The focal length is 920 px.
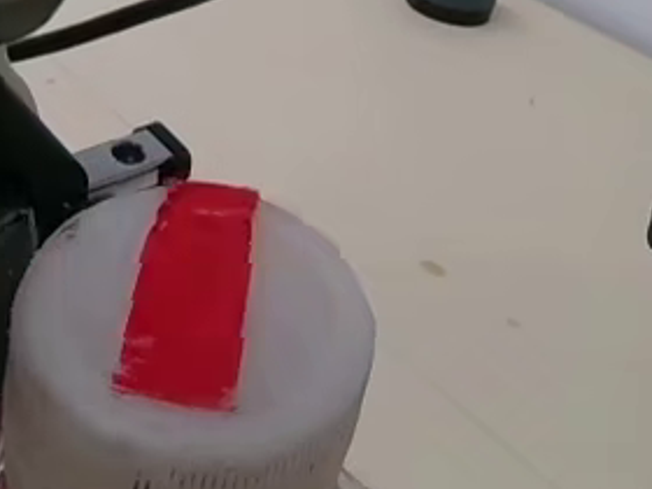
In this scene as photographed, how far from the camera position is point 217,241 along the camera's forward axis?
0.10 meters

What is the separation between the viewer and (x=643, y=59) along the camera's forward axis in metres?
0.69

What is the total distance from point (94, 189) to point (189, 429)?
8.3 cm

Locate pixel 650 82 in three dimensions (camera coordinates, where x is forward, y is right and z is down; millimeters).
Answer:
(658, 227, -114)

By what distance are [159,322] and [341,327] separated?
0.064ft

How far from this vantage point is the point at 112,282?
3.87 inches

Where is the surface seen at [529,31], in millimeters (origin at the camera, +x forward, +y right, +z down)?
(678, 148, -157)

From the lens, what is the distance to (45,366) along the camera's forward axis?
0.09 meters

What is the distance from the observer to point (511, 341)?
39.6cm

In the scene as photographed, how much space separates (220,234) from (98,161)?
0.07 m

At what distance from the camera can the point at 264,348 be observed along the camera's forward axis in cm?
9.6

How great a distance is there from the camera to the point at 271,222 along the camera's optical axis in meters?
0.11

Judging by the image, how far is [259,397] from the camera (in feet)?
0.30

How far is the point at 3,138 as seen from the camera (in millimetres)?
154

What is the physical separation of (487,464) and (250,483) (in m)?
0.26

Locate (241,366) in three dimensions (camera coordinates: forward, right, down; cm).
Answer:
(9.4, -0.9, 1.2)
